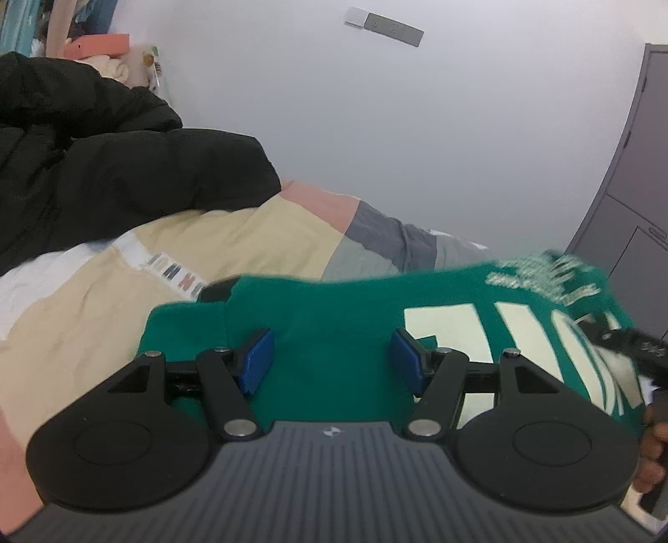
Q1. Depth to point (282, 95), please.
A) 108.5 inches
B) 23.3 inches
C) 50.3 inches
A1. C

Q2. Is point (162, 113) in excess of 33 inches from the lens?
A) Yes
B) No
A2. B

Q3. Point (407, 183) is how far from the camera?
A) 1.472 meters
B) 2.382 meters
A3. A

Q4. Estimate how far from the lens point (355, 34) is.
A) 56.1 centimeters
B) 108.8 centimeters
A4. B

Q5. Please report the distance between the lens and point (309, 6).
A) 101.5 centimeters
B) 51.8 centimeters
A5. A

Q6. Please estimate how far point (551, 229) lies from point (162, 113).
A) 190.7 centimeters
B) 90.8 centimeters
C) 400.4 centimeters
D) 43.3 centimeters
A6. A

